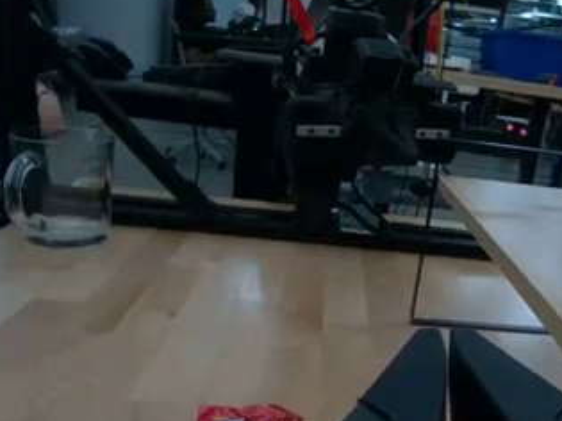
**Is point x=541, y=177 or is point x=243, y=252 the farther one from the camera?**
point x=541, y=177

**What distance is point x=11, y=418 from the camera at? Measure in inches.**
15.4

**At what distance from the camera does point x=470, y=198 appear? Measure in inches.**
17.1

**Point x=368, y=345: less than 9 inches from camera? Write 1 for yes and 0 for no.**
0

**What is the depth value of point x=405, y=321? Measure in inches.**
21.8

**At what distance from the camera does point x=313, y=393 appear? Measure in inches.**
16.8

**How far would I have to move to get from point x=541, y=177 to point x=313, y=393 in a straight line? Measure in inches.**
114.0

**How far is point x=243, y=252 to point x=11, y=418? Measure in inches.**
13.9

